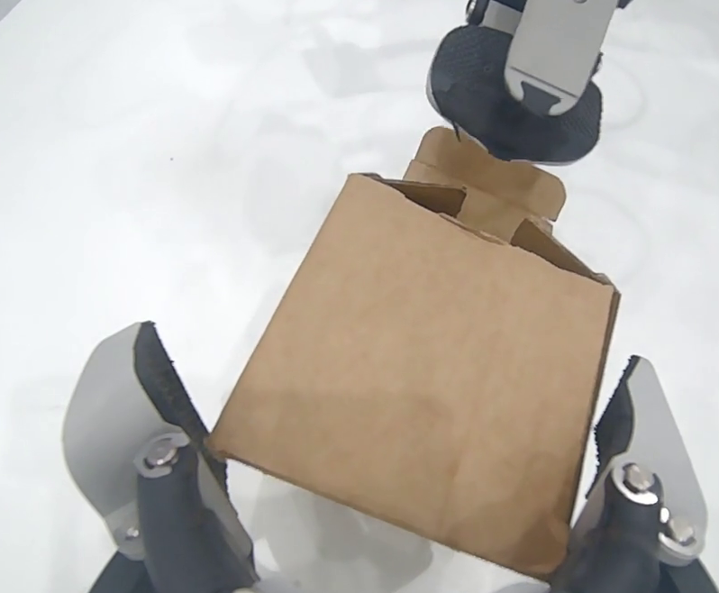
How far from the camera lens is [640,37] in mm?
308

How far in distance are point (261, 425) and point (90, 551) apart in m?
0.11

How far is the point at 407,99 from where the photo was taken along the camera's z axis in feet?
0.83

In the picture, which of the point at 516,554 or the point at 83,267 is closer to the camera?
the point at 516,554

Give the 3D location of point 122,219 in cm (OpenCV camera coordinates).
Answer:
(-10.5, -3.4, 20.5)

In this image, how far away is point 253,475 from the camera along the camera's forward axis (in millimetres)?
159

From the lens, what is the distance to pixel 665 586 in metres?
0.07

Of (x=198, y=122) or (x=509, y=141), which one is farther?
(x=198, y=122)

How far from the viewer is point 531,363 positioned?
10.0 cm

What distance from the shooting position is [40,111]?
23.0cm

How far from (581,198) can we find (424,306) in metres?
0.18

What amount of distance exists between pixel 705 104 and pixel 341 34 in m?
0.25

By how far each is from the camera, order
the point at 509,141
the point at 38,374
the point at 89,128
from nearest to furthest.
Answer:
the point at 509,141
the point at 38,374
the point at 89,128

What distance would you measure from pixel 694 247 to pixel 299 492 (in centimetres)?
24.4

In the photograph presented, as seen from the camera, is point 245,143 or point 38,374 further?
point 245,143

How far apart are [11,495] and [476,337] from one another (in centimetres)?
16.9

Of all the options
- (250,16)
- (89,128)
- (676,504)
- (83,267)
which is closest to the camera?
(676,504)

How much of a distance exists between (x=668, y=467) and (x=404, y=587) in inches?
4.26

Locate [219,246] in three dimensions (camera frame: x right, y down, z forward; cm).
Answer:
(-6.2, -2.2, 20.2)

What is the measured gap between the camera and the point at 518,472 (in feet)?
0.29

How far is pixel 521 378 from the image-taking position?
3.87 inches

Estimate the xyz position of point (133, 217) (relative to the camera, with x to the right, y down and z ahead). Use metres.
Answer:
(-0.101, -0.035, 0.206)

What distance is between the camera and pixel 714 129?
0.27 m
